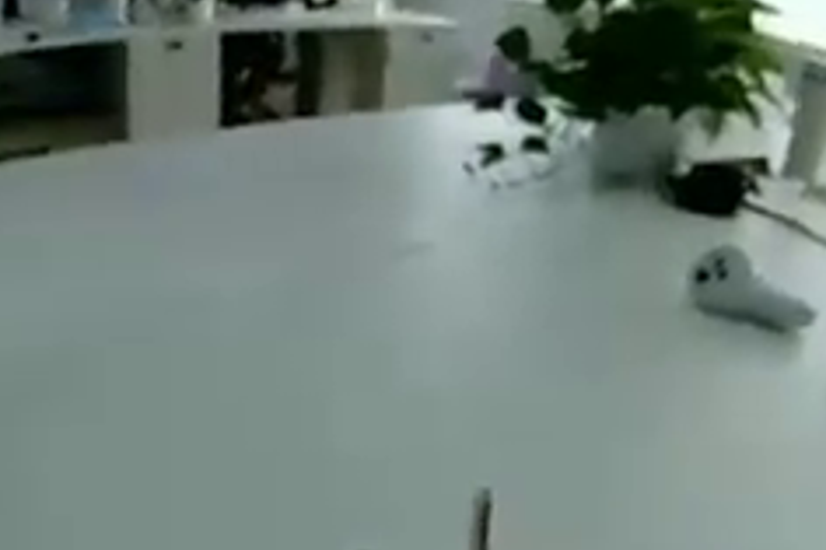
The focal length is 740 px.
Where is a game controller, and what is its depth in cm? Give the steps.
Pixel: (722, 285)
Endpoints: (697, 261), (784, 331)
Span in pixels = sqrt((784 - 697)**2 + (331 - 261)**2) = 112 px
True span ~ 11.3 cm
Distance from the camera = focal length * true span / span in pixels = 740 * 11.3 / 112 = 74.7 cm
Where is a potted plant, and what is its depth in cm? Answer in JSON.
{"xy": [659, 43], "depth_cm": 102.7}
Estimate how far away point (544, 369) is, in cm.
59.8
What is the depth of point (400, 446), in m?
0.49
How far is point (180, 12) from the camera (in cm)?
313.8
